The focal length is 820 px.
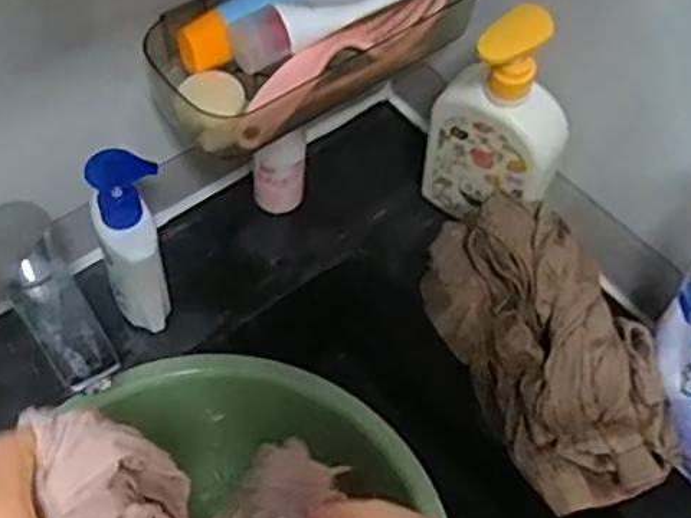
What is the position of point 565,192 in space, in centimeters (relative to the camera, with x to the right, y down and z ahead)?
(18.2, -5.5, 70.9)

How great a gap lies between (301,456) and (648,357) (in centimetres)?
26.6

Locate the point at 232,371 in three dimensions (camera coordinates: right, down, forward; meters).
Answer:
(-0.090, 0.089, 0.639)

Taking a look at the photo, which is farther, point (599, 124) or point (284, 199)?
point (284, 199)

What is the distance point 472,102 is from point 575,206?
0.147 meters

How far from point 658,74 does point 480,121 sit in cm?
12.3

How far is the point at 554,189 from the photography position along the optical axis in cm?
71.7

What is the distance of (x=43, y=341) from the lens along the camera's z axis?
516 millimetres

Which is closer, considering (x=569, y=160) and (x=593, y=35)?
(x=593, y=35)

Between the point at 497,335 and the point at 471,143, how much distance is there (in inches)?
6.10

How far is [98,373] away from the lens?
1.640 ft

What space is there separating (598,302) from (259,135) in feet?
0.870

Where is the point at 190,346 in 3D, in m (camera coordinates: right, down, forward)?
(-0.129, 0.072, 0.669)

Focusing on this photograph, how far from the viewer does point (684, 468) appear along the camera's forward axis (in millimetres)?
629

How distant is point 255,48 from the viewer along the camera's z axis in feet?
1.877

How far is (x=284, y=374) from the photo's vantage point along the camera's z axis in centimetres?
63.0

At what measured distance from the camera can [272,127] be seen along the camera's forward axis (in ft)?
1.887

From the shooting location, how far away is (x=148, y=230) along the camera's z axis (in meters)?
0.589

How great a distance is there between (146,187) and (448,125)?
257mm

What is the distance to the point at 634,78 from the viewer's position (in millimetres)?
611

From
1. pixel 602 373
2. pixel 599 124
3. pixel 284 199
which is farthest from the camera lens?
pixel 284 199

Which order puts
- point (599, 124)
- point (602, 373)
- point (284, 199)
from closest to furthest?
point (602, 373) < point (599, 124) < point (284, 199)
